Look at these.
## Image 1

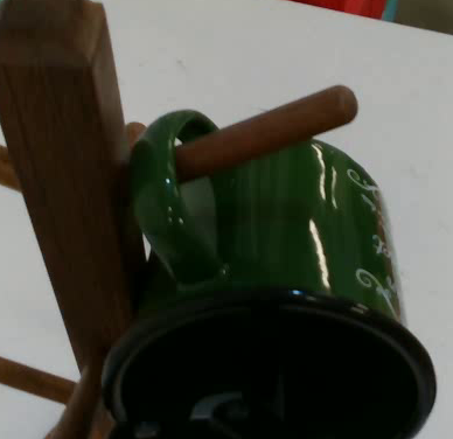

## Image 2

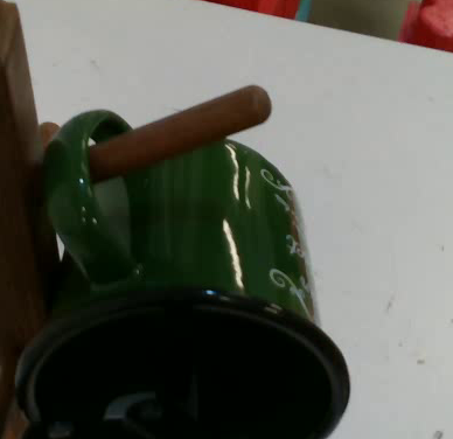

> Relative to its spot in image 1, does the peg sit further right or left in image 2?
left
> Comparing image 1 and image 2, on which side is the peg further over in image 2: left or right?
left
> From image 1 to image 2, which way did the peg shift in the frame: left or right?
left
